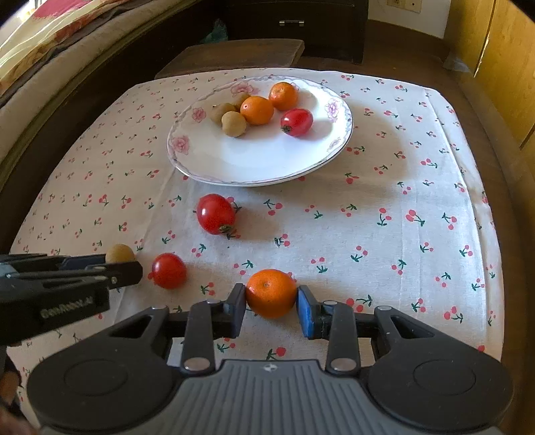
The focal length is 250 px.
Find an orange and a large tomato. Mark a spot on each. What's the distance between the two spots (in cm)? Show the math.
Orange: pixel (270, 292), depth ≈ 13.6 cm
Large tomato: pixel (216, 215), depth ≈ 18.8 cm
Gap in the image plane ≈ 6.2 cm
Depth gap = 18.8 - 13.6 = 5.2 cm
Total distance = √(gap in the image plane² + depth gap²) = √(6.2² + 5.2²) = 8.1 cm
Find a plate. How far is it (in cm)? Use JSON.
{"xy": [264, 156], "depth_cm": 23.6}
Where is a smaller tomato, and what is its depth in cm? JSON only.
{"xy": [296, 121], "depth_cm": 22.7}
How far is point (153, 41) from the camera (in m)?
0.45
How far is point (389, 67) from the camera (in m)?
0.77
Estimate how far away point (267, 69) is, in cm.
33.2
